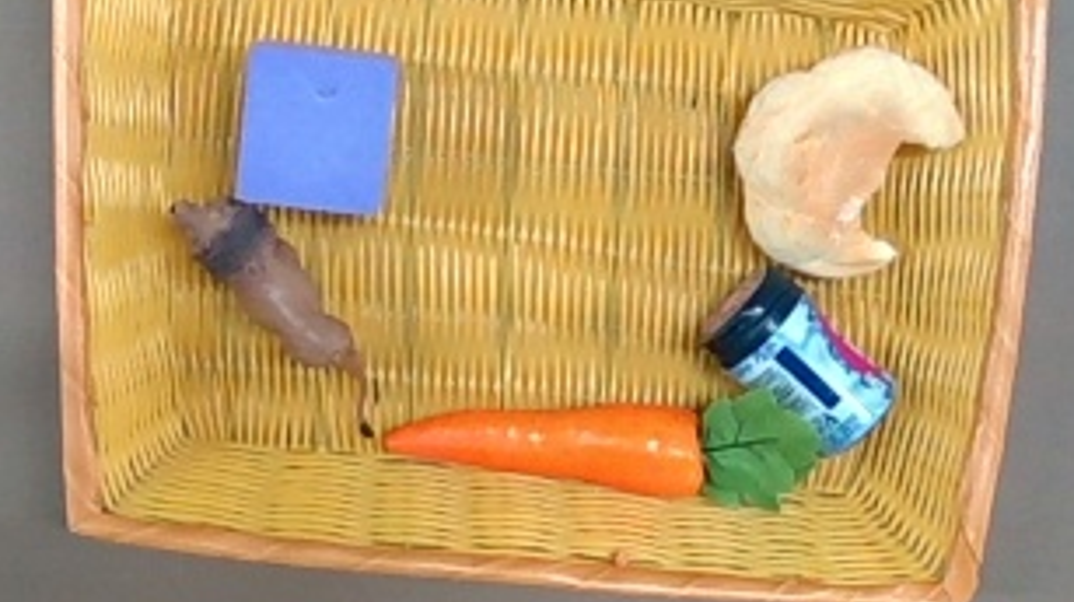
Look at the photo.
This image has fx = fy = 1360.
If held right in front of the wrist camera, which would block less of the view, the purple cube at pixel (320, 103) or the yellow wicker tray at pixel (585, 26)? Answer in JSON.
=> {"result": "the purple cube"}
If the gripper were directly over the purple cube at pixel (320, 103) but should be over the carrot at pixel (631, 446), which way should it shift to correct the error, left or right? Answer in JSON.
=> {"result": "right"}
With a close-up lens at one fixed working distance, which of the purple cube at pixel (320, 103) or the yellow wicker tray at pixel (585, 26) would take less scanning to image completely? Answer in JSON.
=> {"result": "the purple cube"}
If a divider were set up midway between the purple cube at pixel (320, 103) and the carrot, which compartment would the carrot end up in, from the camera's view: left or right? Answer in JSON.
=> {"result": "right"}
